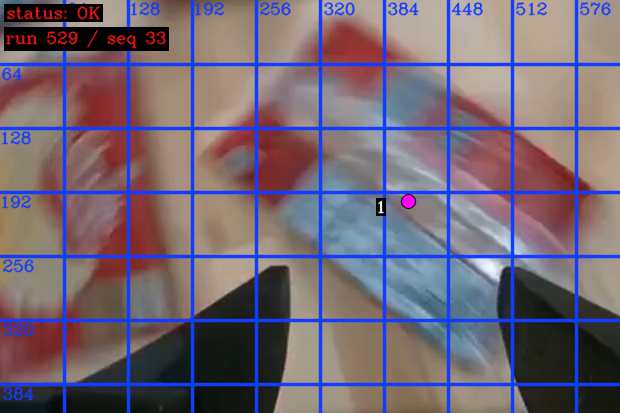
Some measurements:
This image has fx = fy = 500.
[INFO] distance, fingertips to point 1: 13.0 centimetres
